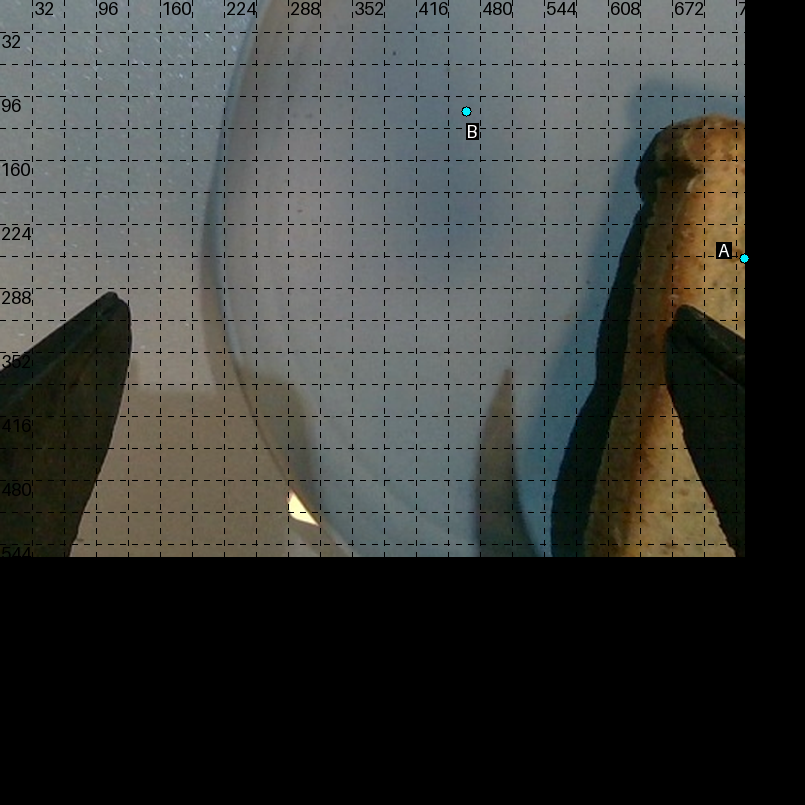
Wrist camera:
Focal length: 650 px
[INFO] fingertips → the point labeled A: 8.1 cm.
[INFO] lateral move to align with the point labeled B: 2.0 cm right.
